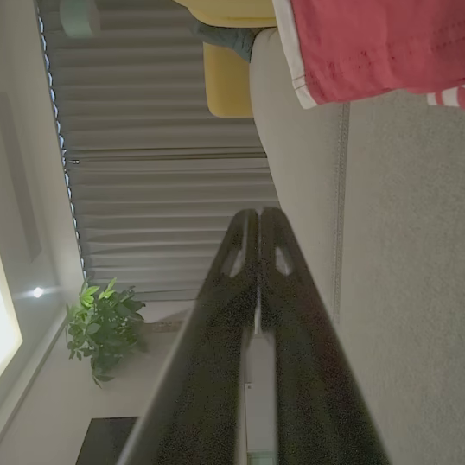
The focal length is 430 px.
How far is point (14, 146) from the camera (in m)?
3.651
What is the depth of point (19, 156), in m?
3.735
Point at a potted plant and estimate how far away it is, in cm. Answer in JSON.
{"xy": [103, 321], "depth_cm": 355.3}
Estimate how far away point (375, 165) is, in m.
0.324
